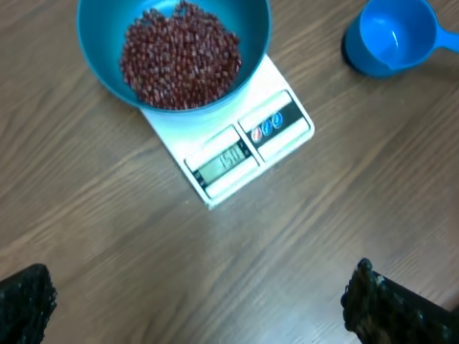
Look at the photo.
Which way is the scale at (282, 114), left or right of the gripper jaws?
Right.
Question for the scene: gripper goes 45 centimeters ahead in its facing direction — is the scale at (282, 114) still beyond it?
No.
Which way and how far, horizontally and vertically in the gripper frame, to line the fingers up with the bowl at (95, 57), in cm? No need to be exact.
10 centimeters to the left, then 4 centimeters up.
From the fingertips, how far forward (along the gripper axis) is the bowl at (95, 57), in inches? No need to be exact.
Around 9 inches.
